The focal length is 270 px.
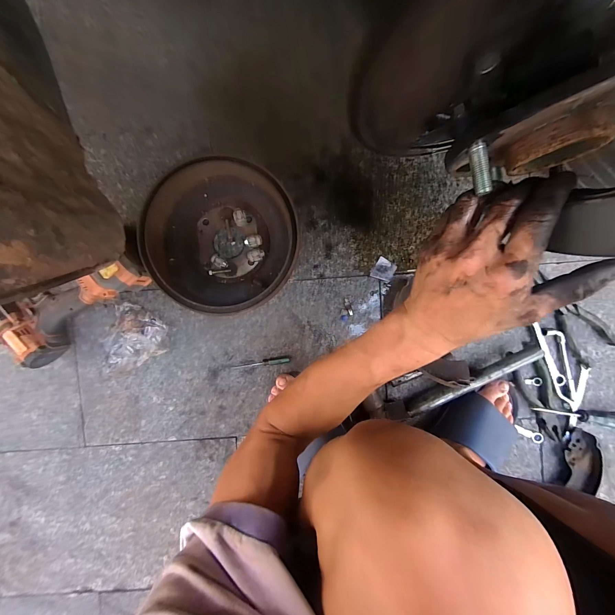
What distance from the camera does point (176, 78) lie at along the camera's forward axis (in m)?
0.51

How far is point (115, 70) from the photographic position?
50.9cm

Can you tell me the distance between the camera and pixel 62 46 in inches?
19.69

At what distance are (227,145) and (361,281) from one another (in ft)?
1.19

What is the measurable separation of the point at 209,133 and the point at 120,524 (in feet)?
2.56

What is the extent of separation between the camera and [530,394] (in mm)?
524

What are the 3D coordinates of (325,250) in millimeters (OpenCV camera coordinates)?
(36, -110, 532)

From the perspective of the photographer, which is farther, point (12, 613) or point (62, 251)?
point (12, 613)

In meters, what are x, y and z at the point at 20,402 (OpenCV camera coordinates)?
(-0.552, 0.182, 0.527)

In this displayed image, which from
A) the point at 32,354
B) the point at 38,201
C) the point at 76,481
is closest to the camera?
the point at 38,201

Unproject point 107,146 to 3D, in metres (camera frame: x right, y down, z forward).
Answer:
(-0.365, -0.294, 0.500)

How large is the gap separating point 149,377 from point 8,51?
1.572 ft

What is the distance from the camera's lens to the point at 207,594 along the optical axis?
177mm

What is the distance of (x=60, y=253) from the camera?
183 mm

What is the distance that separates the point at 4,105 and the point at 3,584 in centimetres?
86.5

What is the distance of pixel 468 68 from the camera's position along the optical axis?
7.25 inches

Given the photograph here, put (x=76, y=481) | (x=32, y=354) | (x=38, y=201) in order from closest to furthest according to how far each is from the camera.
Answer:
(x=38, y=201)
(x=32, y=354)
(x=76, y=481)

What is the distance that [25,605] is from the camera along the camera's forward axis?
0.53 meters

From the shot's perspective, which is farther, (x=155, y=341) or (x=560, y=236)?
(x=155, y=341)

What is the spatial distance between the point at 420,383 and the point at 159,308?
1.745 feet

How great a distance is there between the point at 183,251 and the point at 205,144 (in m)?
0.21

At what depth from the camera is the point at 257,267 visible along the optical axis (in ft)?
1.72

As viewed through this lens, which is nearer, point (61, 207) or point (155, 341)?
point (61, 207)
